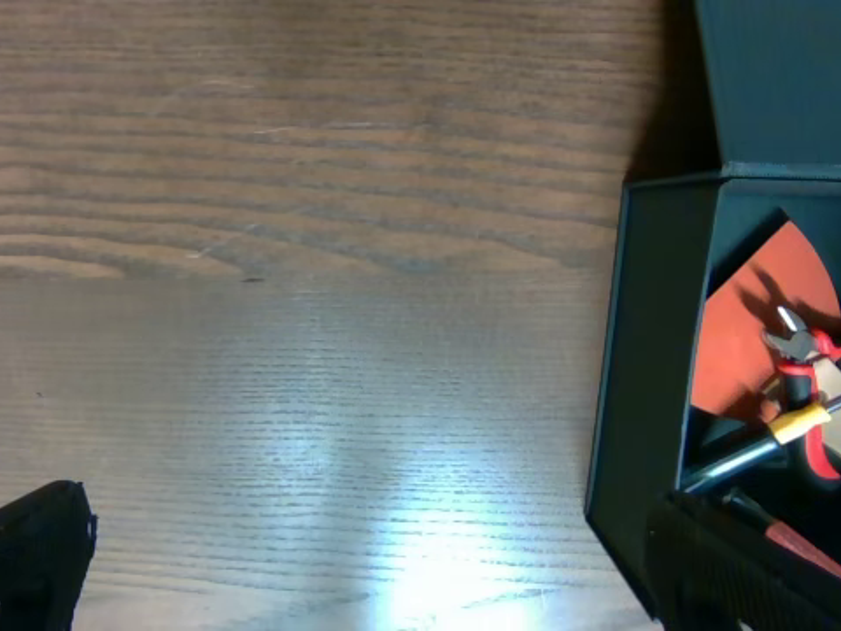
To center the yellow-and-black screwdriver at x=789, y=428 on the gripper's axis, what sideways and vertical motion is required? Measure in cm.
right: 19.3 / down: 8.8
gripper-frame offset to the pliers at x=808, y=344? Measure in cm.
right: 19.8 / down: 5.1 / forward: 15.3
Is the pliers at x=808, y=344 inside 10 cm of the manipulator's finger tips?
no
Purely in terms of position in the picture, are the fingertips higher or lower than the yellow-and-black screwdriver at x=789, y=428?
lower
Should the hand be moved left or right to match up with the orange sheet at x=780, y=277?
right
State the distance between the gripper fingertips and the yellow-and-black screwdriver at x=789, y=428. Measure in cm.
25.4
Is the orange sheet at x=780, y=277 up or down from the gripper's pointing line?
down
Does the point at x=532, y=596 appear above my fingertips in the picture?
no
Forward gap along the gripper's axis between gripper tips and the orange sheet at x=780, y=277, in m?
0.182
